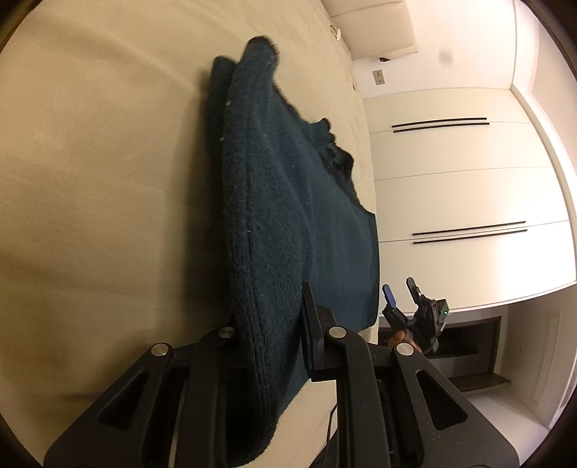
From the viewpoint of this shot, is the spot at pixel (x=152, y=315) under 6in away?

yes

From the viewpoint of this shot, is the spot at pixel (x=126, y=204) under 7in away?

yes

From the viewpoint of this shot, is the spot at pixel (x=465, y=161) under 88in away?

yes

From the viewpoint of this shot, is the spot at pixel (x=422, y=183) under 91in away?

yes

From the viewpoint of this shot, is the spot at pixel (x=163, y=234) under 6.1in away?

yes

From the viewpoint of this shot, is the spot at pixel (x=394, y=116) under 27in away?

no

